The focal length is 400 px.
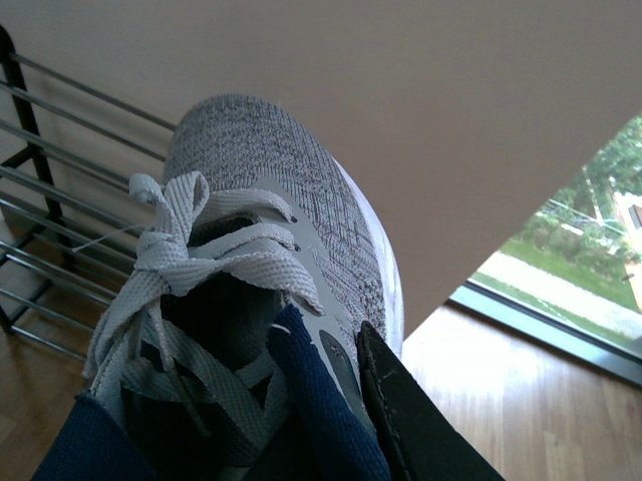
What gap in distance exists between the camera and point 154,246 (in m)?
0.088

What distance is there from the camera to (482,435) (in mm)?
1036

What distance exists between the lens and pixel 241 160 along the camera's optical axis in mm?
141

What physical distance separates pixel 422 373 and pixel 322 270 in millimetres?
1107

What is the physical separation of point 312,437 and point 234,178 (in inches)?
3.74

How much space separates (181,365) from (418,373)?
111.2cm

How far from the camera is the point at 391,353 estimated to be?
8.2 centimetres

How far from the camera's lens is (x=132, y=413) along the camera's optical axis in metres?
0.088

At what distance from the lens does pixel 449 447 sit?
0.060 metres

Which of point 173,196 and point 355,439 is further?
point 173,196

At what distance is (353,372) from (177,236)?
0.049 meters

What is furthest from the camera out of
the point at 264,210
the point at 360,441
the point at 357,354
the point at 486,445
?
the point at 486,445

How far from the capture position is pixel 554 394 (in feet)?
3.910

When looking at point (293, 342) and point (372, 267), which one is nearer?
point (293, 342)

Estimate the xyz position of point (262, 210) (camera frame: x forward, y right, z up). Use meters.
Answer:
(0.111, -0.016, 0.009)

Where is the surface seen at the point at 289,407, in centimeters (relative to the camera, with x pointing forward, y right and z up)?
(7.0, -0.6, -2.8)

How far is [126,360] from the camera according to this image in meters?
0.089

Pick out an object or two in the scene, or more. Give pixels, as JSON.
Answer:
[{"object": "grey knit shoe", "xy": [271, 190]}]
